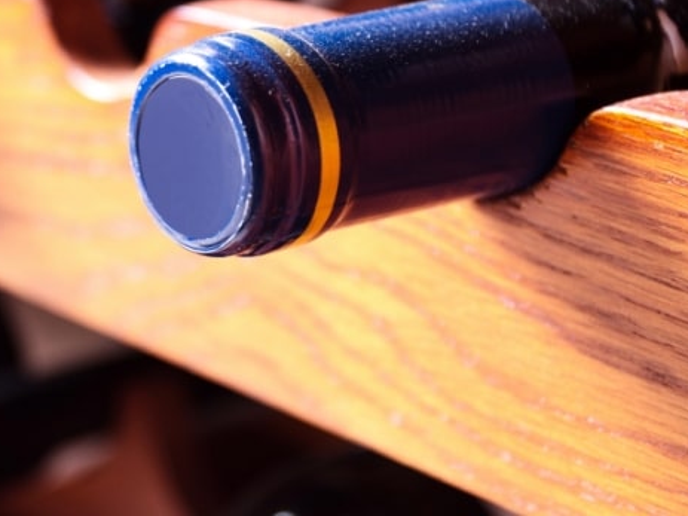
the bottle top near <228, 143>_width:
2.9 cm
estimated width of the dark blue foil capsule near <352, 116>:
2.7 cm
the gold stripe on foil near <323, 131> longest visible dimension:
2.6 cm
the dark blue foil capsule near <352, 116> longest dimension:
7.3 cm
